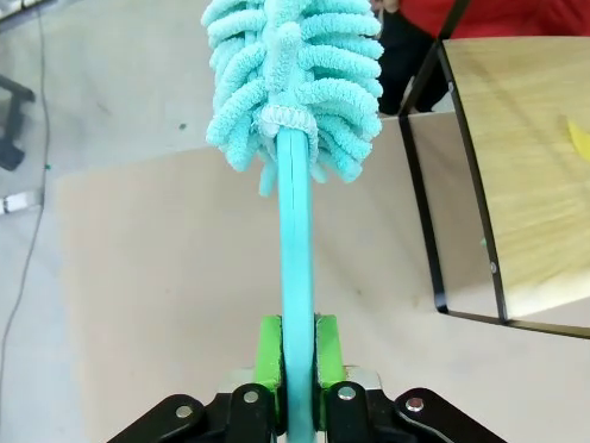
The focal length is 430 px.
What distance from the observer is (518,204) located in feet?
0.863

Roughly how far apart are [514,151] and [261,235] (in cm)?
25.3

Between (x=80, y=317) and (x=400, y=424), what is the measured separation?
0.423 meters

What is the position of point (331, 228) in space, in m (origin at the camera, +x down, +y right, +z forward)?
(0.007, 0.036, 0.428)

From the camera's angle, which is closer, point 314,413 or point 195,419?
point 195,419

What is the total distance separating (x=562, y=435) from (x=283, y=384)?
447 mm

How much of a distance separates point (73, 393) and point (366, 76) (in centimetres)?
152.6

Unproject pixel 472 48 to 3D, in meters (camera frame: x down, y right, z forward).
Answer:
(-0.126, 0.131, 0.281)

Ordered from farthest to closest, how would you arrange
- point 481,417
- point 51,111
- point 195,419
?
point 51,111 → point 481,417 → point 195,419

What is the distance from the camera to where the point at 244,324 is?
0.417 metres

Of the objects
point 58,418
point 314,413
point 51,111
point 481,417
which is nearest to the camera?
point 314,413

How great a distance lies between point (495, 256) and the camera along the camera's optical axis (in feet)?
0.858

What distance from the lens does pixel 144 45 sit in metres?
1.493

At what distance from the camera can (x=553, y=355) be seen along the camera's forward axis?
1.300 feet

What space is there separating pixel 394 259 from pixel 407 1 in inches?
13.64

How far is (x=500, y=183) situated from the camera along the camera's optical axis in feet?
0.871

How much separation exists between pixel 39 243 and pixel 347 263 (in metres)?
1.359

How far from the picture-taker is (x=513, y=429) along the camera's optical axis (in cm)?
38.7

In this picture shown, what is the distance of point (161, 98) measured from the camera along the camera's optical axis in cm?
144.9

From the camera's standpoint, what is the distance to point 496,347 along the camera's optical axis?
1.318 ft

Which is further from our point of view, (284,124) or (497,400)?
(497,400)

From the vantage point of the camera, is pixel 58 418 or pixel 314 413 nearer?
pixel 314 413

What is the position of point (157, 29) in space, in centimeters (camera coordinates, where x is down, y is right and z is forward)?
(-74.4, -52.9, 150.2)
